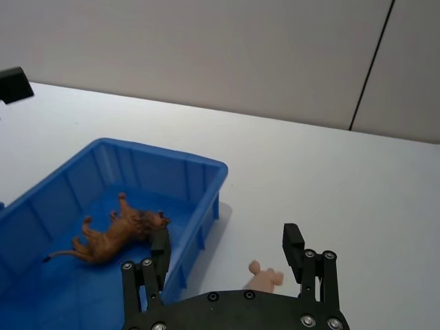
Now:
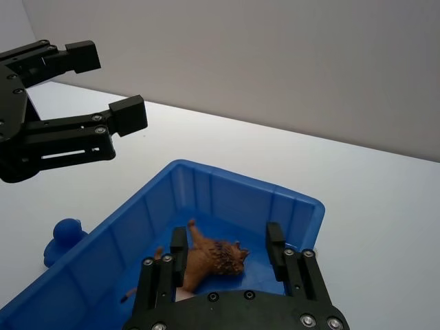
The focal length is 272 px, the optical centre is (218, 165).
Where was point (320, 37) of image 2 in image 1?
[235, 22]
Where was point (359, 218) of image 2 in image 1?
[272, 181]
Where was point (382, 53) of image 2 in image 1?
[287, 35]
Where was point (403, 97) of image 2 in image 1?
[309, 75]
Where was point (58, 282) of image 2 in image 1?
out of view
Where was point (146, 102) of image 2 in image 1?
[81, 91]
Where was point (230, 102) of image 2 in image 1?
[163, 87]
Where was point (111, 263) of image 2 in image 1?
[35, 235]
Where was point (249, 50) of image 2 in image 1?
[173, 35]
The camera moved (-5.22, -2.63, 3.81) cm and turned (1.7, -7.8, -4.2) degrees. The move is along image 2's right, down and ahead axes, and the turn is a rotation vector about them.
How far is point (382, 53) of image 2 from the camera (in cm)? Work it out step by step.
Match in image 1: (287, 35)
Lens distortion: small
Without the rotation = (287, 35) rotated by (-1.7, 7.8, 4.2) degrees = (336, 46)
Parallax in x = 336 - 382 = -46 px
Pixels from centre = 336 - 218 = 118 px
Depth = (focal length · move right - pixels from centre · move ahead) / parallax = (272 · (-5.22) - 118 · 3.81) / (-46) = (-1419.84 - 449.58) / (-46) = -1869.42 / (-46) = 40.6 cm
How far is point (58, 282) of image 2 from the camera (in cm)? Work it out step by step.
Match in image 1: out of view, so can't triangulate
Estimated depth ≈ 21.2 cm
